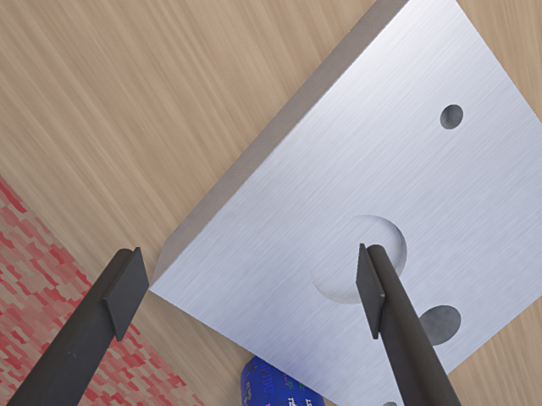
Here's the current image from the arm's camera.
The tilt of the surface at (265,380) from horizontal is 90°.
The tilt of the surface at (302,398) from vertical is 0°.
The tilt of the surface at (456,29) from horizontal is 0°.
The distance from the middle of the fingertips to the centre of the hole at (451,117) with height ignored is 9.9 cm.
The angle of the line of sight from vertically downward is 21°.
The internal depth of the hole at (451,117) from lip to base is 1.0 cm.
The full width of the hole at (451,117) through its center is 1.1 cm.
